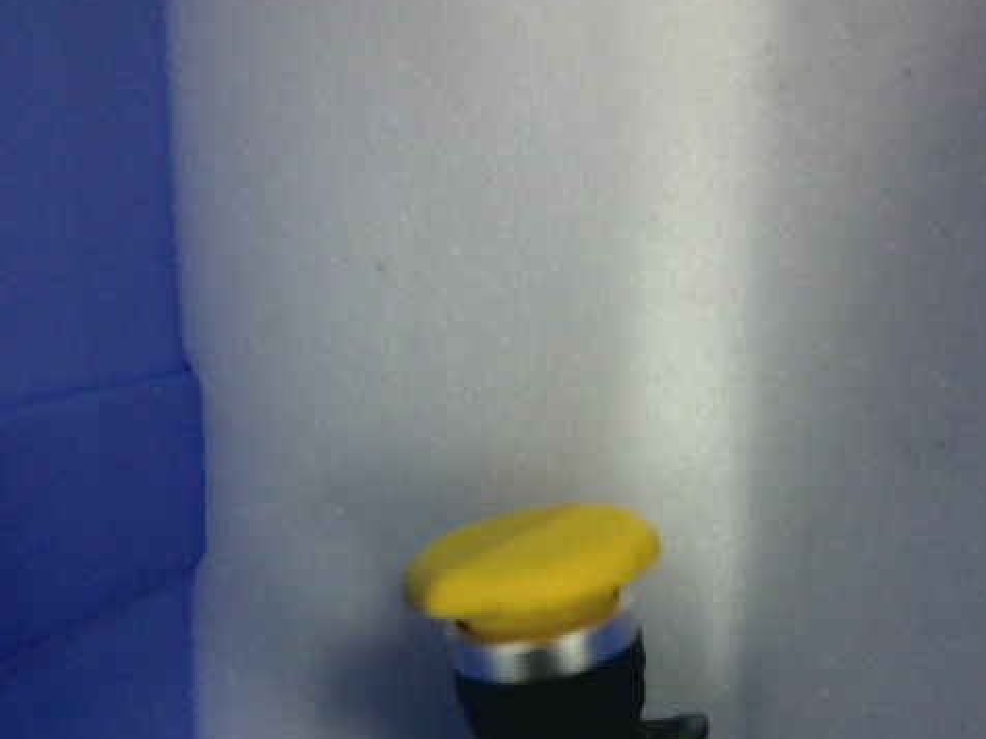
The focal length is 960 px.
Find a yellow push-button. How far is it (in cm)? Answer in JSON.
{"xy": [543, 570], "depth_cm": 13.9}
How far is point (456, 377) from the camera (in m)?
0.17
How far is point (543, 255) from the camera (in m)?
0.16
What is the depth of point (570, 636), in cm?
13.7
